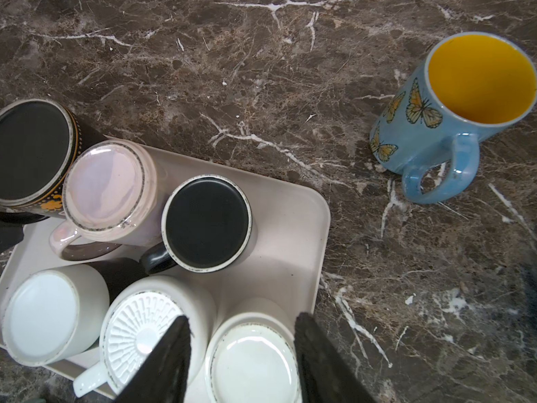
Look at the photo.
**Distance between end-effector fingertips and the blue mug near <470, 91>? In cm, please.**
30.3 centimetres

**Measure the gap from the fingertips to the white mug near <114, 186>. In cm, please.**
15.3 centimetres

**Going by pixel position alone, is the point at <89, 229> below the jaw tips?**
no

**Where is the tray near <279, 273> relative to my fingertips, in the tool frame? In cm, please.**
4.5 centimetres right, 11.1 centimetres down and 14.1 centimetres forward

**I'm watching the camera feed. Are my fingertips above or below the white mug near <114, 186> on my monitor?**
below

